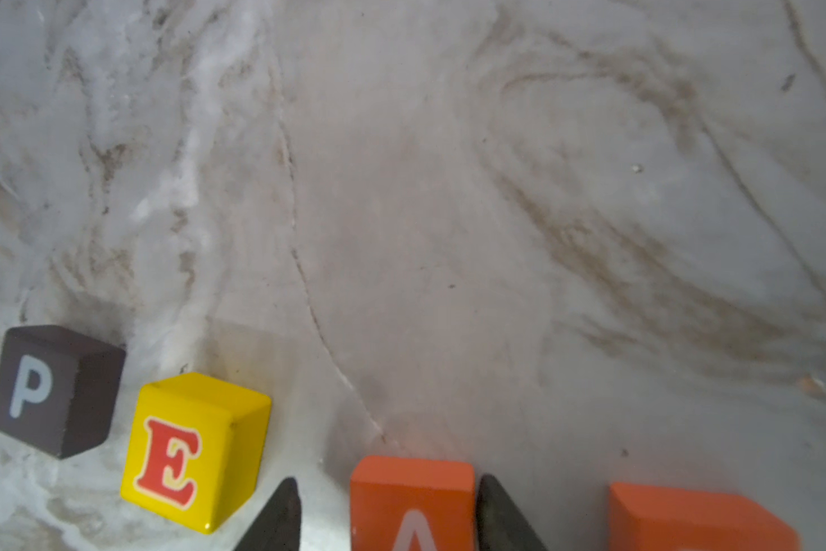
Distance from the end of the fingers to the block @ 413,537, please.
1.1 cm.
